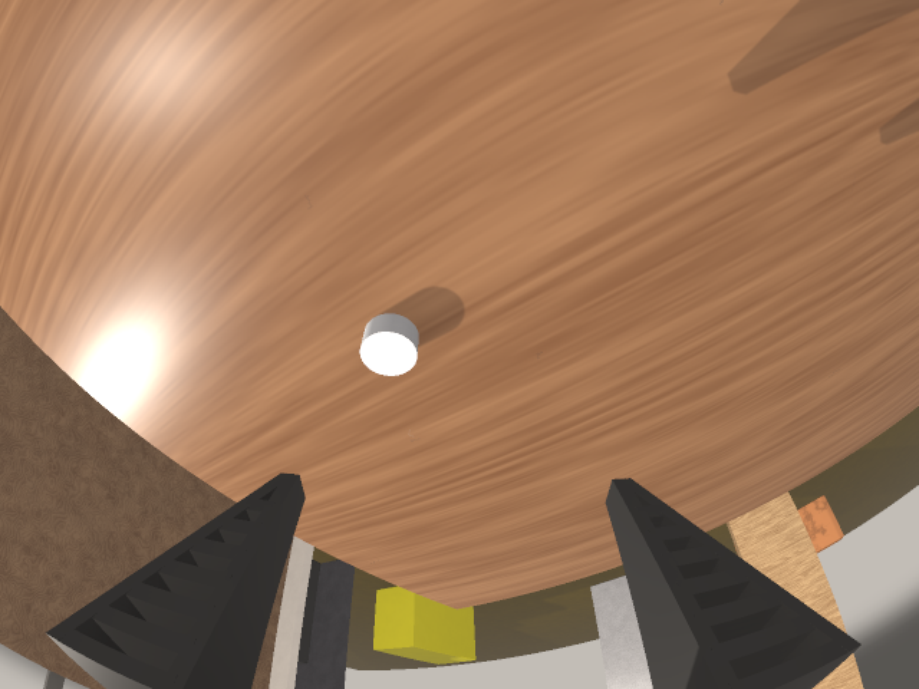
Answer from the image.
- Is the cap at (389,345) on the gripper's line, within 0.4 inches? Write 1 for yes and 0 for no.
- 0
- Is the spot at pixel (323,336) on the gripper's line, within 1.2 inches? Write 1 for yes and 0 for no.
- 0
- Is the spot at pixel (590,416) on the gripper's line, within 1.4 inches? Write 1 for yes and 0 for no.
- 0
